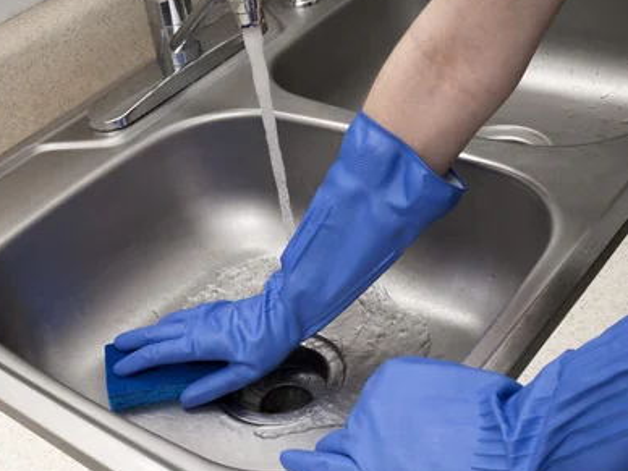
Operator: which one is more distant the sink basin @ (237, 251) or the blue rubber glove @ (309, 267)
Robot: It would be the sink basin.
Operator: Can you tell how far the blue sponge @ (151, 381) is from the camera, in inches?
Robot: It's roughly 39.6 inches from the lens.
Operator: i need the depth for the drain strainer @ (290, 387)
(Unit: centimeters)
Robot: The drain strainer @ (290, 387) sits about 107.7 centimeters away.
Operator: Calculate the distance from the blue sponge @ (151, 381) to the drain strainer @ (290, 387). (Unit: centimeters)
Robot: It comes to 12.4 centimeters.
